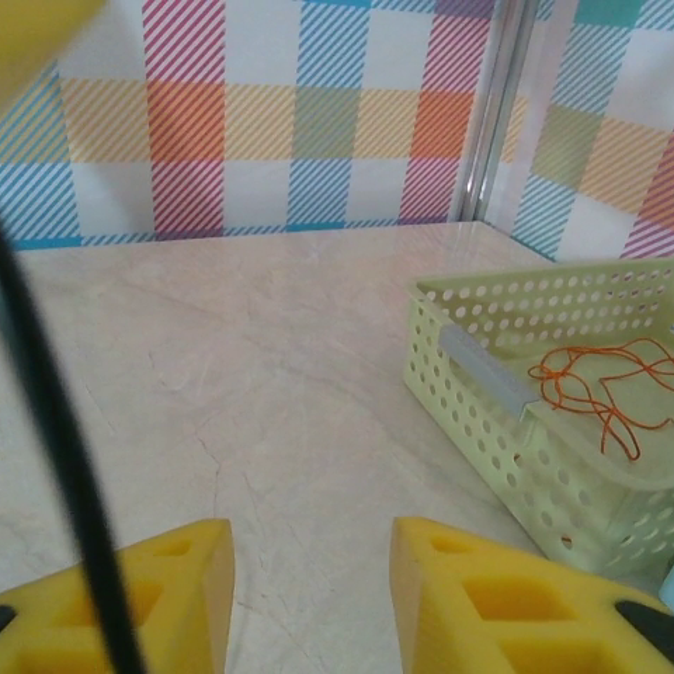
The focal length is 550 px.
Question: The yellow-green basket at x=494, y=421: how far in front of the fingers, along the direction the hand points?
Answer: It's 19.4 cm.

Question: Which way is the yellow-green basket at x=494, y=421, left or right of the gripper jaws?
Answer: Confirmed: right.

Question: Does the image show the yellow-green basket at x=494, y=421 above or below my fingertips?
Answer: The yellow-green basket at x=494, y=421 appears above the fingertips in the image.

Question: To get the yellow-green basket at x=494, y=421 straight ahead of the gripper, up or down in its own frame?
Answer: Shift down.

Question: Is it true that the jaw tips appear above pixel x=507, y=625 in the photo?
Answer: Yes.

